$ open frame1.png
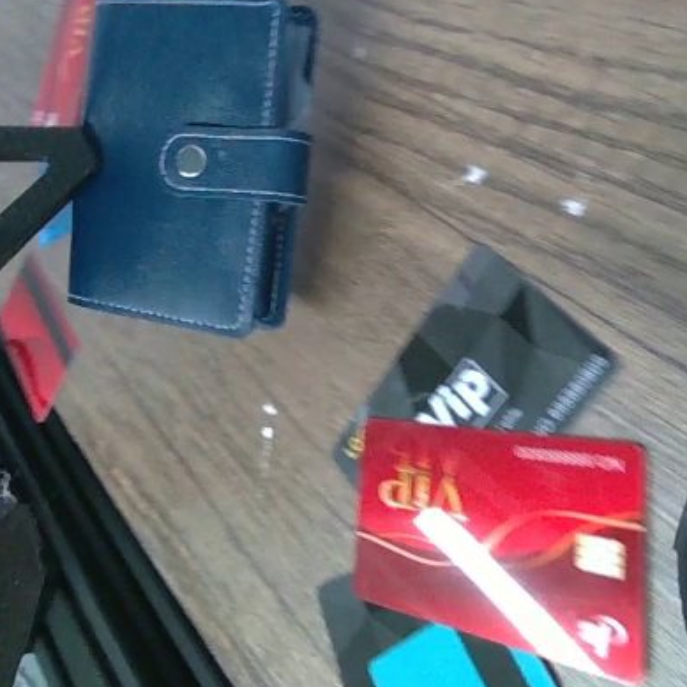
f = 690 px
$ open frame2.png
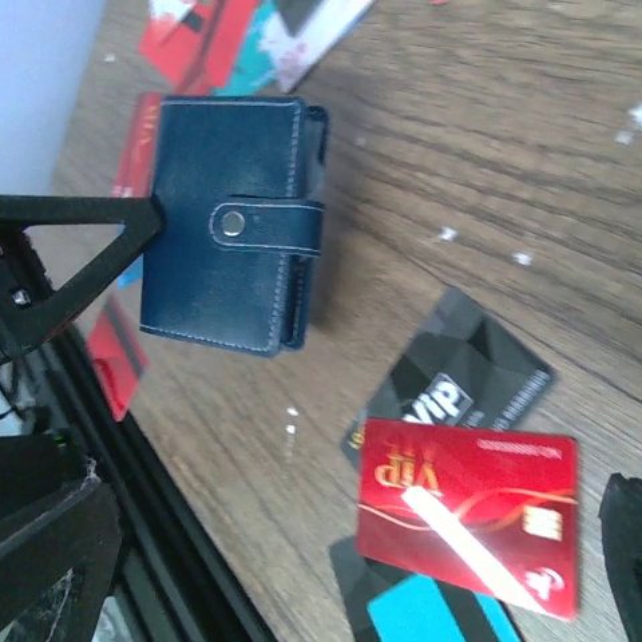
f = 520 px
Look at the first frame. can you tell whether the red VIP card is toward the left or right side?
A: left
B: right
B
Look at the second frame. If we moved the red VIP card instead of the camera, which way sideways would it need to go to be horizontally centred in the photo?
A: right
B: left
B
